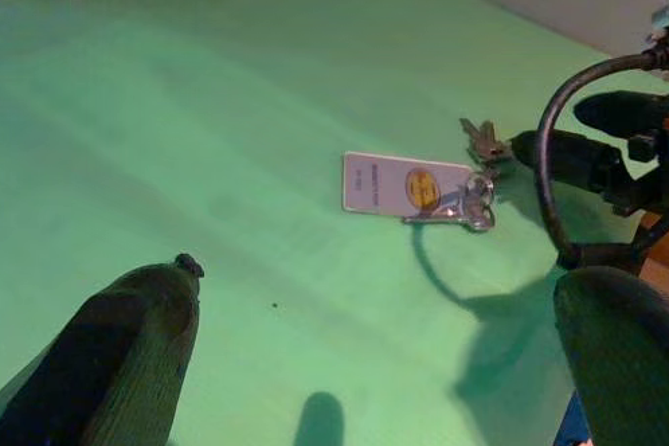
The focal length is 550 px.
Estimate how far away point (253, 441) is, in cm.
21.6
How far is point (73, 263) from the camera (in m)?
0.262
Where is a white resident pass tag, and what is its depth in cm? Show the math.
Pixel: (390, 186)
Endpoints: (344, 180), (456, 193)
Apparent size = sqrt((456 - 344)**2 + (193 - 180)**2) = 113 px
Real size ~ 6.9 cm
Distance = focal length * real size / apparent size = 550 * 6.9 / 113 = 33.6 cm
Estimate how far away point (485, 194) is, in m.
0.332
